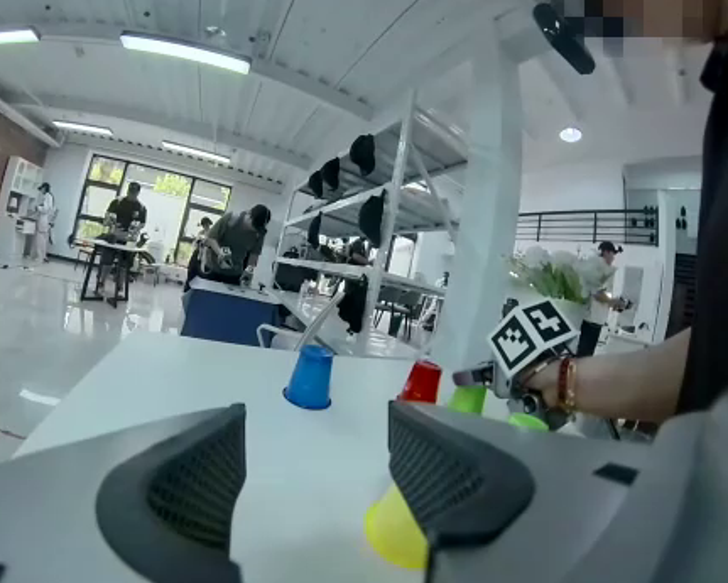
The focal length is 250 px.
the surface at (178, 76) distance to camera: 6 ft
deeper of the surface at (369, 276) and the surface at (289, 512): The surface at (369, 276)
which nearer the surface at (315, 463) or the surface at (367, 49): The surface at (315, 463)
